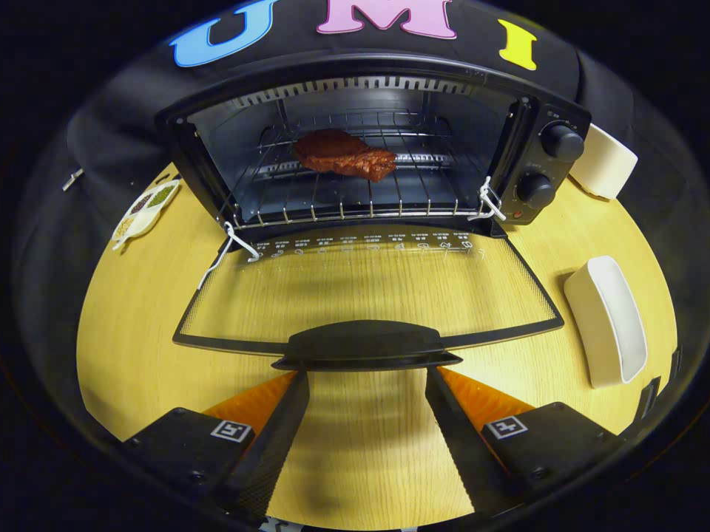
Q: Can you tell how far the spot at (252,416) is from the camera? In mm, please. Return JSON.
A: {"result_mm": 81}
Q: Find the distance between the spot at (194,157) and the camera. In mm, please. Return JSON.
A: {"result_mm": 133}
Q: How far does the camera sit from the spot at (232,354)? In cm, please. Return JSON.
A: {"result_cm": 18.3}
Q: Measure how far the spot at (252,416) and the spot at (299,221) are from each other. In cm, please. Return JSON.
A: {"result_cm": 17.7}
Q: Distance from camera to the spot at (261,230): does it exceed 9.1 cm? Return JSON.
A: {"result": true}
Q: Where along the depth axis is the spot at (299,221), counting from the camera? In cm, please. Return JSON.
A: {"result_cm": 20.9}
